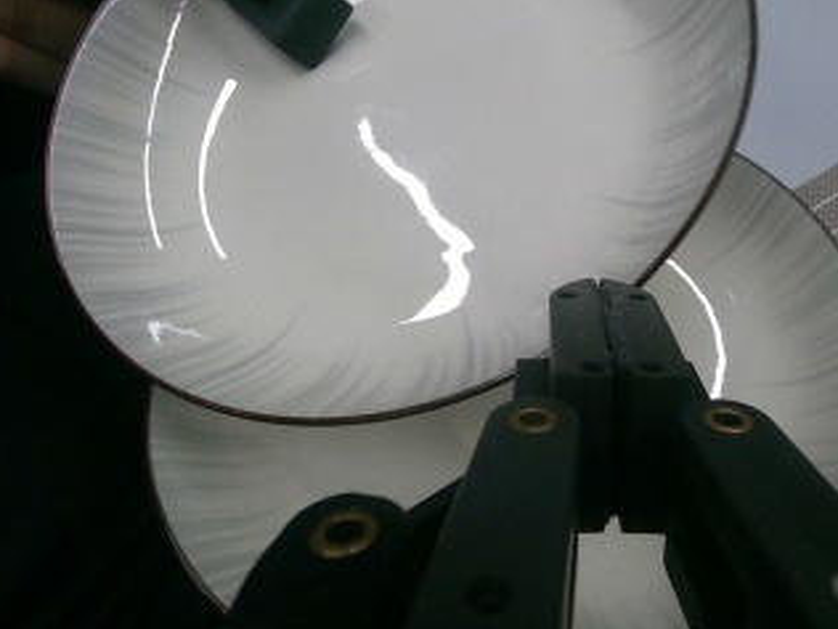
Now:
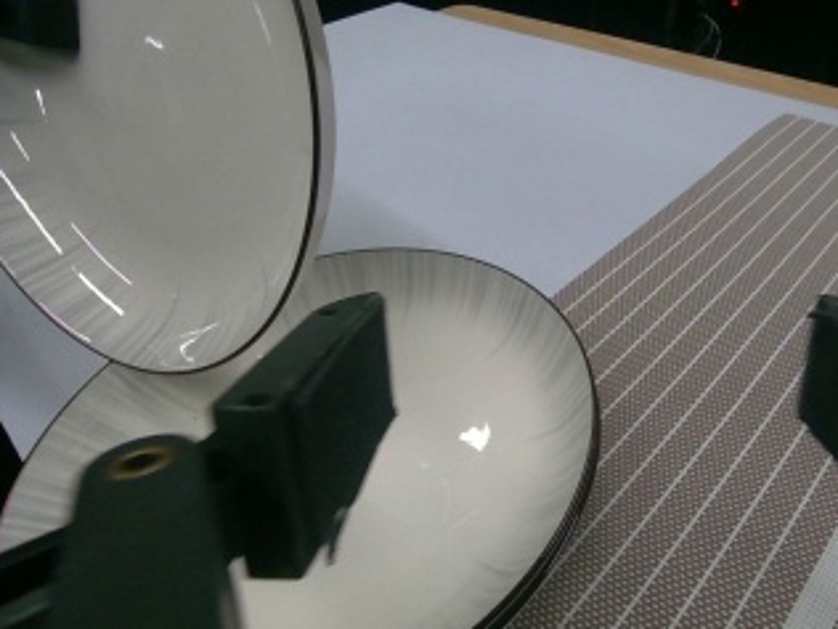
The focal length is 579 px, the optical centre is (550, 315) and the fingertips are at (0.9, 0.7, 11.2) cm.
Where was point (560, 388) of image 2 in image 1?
[821, 326]
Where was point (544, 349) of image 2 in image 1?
[795, 269]
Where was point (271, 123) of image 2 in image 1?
out of view
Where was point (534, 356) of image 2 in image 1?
[779, 273]
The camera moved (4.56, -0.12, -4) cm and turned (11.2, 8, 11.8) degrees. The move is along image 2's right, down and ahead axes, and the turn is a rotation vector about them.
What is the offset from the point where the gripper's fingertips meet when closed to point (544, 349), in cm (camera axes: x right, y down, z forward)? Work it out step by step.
Match in image 1: (795, 269)
Lens distortion: small
Corrected for the turn = (795, 269) rotated by (-11.2, -8, -11.8) degrees = (702, 343)
Parallax in x = 702 - 544 = 158 px
Pixels from centre = 702 - 550 = 152 px
Depth = (focal length * move right - pixels from centre * move ahead) / parallax = (579 * 4.56 - 152 * (-4)) / 158 = (2640.24 - (-608)) / 158 = 3248.24 / 158 = 20.6 cm
Right of the camera = (x - centre x) * depth / focal length = (544 - 550) * 20.6 / 579 = -0.2 cm
Down from the camera = (y - centre y) * depth / focal length = (349 - 315) * 20.6 / 579 = 1.2 cm
Offset = (right, down, depth) - fingertips = (-0.2, 1.2, 20.6) - (0.9, 0.7, 11.2) = (-1.1, 0.5, 9.4) cm
Would closing now pinch that exact spot? no
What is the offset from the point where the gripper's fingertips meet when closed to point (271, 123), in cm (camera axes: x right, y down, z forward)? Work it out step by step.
Match in image 1: out of view, so can't triangulate
Depth by eye ~ 17.4 cm
Right of the camera = (x - centre x) * depth / focal length = (271 - 550) * 17.4 / 579 = -8.4 cm
Down from the camera = (y - centre y) * depth / focal length = (123 - 315) * 17.4 / 579 = -5.8 cm
Offset = (right, down, depth) - fingertips = (-8.4, -5.8, 17.4) - (0.9, 0.7, 11.2) = (-9.3, -6.5, 6.2) cm
Would closing now pinch that exact spot? no
